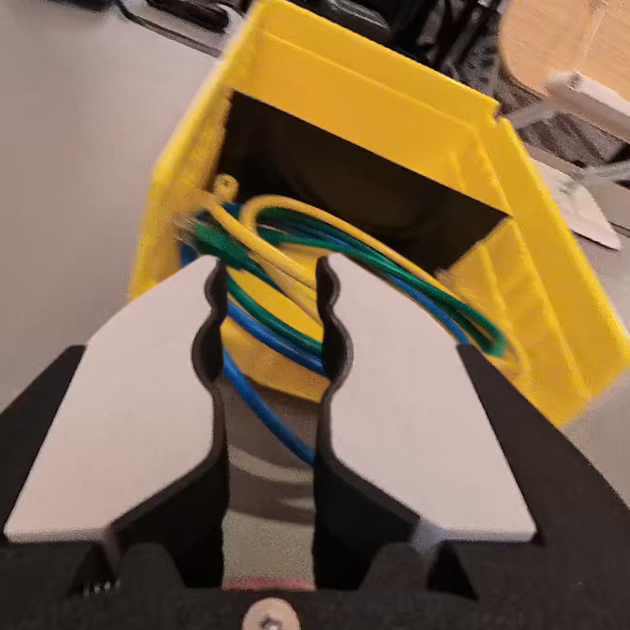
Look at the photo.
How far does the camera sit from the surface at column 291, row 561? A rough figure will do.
Approximately 20 centimetres.
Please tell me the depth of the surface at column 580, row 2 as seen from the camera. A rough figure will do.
43 centimetres from the camera.
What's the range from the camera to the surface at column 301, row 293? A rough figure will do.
The depth is 20 centimetres.
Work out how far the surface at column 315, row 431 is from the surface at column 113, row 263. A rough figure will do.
I'd say 14 centimetres.
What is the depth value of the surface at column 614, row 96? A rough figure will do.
Looks like 45 centimetres.
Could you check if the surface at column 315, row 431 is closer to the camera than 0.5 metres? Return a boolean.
true
